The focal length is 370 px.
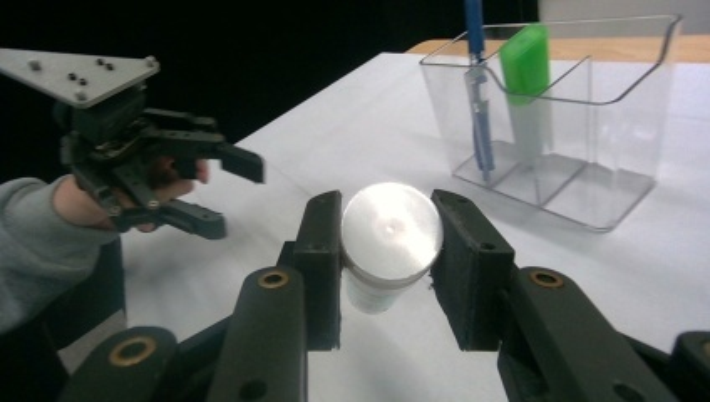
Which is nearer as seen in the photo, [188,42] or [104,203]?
[104,203]

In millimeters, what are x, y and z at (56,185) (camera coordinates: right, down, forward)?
(-228, -12, 276)

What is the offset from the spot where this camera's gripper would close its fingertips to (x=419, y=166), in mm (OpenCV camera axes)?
(51, -38, 225)

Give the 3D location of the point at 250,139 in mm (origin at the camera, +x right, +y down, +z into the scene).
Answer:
(-156, -91, 547)

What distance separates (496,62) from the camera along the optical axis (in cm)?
23.4

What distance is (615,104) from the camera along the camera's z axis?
0.16m

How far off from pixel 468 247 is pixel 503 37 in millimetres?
229

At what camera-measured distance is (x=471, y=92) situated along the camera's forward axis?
0.23m

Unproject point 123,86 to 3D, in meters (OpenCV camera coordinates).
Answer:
(-0.151, -0.074, 0.235)

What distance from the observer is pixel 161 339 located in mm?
58

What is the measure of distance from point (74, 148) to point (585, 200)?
330mm

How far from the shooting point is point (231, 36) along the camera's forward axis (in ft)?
3.39

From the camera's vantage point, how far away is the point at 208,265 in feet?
1.12

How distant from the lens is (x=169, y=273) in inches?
13.91

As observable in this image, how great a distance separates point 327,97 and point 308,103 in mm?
32

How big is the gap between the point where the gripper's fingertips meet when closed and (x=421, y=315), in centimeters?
12.6

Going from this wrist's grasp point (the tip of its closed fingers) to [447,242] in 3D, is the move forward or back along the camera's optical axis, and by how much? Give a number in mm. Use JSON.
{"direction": "back", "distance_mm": 23}

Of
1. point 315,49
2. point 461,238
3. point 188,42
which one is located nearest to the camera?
point 461,238

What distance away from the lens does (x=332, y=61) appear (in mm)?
1214

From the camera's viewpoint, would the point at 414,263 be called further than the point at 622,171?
No

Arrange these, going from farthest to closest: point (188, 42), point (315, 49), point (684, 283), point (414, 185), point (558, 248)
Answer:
point (315, 49) > point (188, 42) > point (414, 185) > point (558, 248) > point (684, 283)

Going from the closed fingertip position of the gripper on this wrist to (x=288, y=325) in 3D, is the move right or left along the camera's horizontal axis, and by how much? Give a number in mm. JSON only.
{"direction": "left", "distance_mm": 19}

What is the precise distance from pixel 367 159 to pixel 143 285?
10.00 inches

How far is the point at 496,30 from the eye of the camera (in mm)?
255

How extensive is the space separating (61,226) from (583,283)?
365 millimetres

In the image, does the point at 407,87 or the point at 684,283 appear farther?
the point at 407,87

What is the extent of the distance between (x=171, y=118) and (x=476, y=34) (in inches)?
9.37
